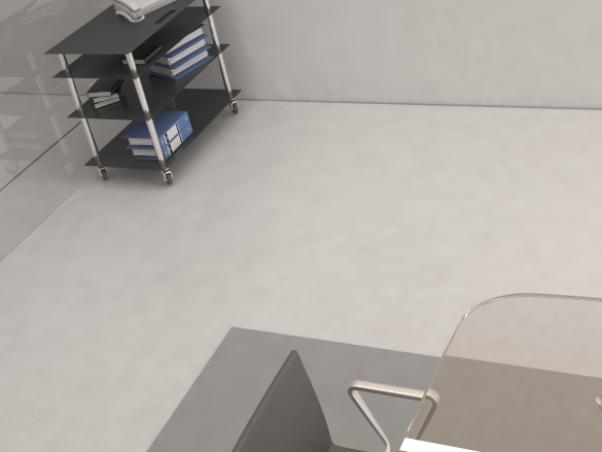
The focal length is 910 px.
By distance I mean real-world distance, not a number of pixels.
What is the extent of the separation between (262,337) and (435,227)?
1042 millimetres

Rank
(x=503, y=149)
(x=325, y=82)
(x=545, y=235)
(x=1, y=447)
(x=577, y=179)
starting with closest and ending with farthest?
(x=1, y=447) < (x=545, y=235) < (x=577, y=179) < (x=503, y=149) < (x=325, y=82)

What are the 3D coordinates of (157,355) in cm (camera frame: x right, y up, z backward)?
(-62, -56, -404)

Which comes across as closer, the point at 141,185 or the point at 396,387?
the point at 396,387

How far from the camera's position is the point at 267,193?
4.99 m

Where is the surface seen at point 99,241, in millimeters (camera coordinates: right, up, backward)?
(-1077, -80, -4910)

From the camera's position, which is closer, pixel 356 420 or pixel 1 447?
pixel 356 420

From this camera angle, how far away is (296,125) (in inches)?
220

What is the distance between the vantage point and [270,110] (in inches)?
229

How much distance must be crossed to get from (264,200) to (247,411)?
5.09ft

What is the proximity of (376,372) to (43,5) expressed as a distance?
112 inches

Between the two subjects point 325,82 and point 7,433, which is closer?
point 7,433

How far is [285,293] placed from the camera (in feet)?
13.9

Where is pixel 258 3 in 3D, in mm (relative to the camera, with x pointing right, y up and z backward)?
(-260, 1368, -5551)

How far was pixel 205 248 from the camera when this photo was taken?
4661mm

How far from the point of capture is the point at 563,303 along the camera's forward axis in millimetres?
2735

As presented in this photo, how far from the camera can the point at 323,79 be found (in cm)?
569

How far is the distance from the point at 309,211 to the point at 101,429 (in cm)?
160

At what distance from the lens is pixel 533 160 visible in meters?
4.76

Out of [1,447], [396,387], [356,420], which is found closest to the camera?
[396,387]

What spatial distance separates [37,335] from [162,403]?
0.88 meters

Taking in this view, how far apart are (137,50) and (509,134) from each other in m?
2.13

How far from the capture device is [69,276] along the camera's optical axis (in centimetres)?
469
